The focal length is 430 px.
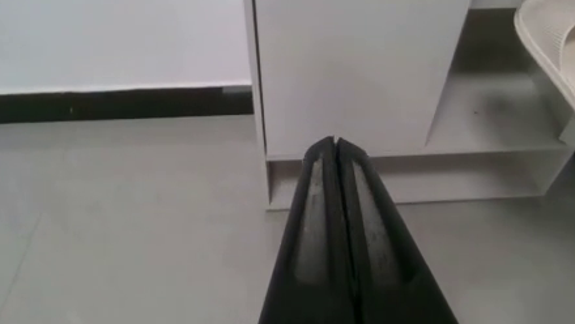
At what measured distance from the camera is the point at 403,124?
53.7 centimetres

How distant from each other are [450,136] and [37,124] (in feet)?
2.325

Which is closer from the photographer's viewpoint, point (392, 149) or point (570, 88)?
point (570, 88)

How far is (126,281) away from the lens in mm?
595

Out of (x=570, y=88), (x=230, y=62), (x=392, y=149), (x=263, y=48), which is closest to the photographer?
(x=570, y=88)

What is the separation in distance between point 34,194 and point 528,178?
81.5 cm

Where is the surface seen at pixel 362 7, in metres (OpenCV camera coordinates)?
(0.073, -0.151, 0.414)

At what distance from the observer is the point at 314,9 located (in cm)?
41.2

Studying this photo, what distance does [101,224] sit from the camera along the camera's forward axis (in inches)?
25.66

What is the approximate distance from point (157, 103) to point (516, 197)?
64.3 cm

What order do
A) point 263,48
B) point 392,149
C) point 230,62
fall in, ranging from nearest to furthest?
point 263,48, point 392,149, point 230,62

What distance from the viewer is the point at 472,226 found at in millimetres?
655

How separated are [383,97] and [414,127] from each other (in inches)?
2.87

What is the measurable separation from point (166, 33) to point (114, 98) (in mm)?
164

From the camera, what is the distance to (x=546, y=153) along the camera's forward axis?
641 millimetres

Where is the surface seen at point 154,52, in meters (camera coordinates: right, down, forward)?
(-0.219, -0.180, 0.708)

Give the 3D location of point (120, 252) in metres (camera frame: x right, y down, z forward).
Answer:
(-0.244, 0.133, 0.622)

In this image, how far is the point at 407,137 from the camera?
1.826ft

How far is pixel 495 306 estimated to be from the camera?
571 millimetres

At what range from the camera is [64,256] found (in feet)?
2.030

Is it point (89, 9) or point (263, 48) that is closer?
point (263, 48)

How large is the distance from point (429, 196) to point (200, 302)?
389 millimetres

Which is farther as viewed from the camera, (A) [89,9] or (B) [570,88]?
(A) [89,9]
